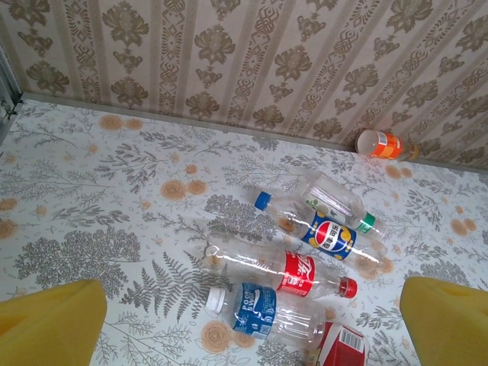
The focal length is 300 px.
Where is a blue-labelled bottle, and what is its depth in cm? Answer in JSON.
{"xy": [306, 224], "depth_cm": 48.4}
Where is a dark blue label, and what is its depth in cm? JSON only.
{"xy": [256, 313], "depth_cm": 37.7}
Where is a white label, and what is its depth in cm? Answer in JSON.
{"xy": [348, 337], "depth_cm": 38.7}
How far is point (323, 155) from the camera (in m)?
0.654
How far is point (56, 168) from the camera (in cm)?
47.2
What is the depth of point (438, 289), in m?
0.080
